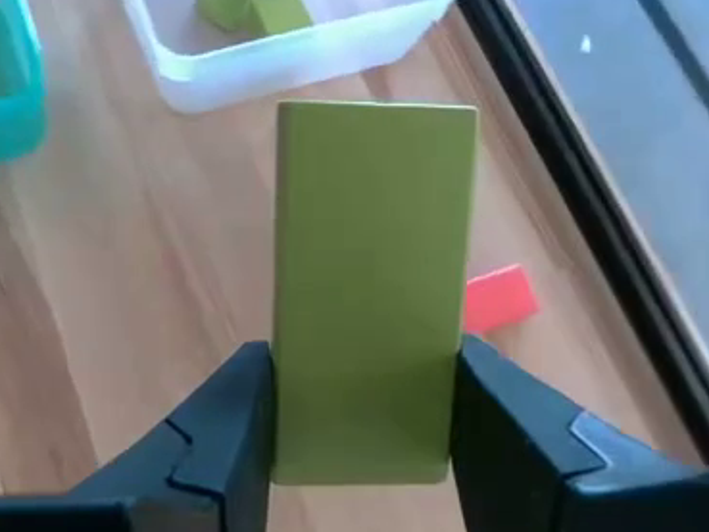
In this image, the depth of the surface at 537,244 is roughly 0.409 m.
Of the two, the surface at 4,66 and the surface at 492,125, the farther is the surface at 492,125.
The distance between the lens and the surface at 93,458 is 0.295 m.
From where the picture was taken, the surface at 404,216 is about 0.092 m away.
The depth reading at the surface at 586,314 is 0.403 m.
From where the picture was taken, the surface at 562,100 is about 0.429 m away.
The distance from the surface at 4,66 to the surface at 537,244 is 0.341 m.
